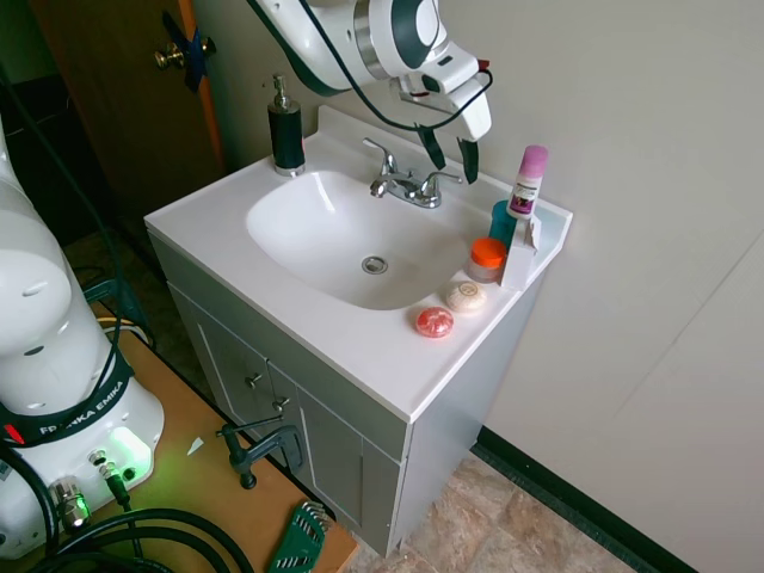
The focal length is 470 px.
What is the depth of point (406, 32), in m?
0.525
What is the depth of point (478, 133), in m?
0.657
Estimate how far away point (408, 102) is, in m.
0.744
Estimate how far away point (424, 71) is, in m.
0.631
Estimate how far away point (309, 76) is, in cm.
59.2
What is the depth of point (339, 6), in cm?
55.8
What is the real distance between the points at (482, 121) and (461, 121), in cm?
3.0
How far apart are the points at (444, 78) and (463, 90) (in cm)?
3.3
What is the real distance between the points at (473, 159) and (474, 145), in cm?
2.4
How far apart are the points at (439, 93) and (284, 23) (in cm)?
22.3
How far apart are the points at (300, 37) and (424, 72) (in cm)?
17.2
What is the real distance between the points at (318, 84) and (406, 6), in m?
0.145
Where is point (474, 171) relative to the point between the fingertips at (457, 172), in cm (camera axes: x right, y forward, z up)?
1.9, -4.9, -1.0
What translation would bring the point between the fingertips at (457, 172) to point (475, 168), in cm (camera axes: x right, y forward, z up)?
2.0, -5.1, -0.7
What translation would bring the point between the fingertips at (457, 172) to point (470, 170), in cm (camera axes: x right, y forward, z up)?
1.2, -5.6, -1.0
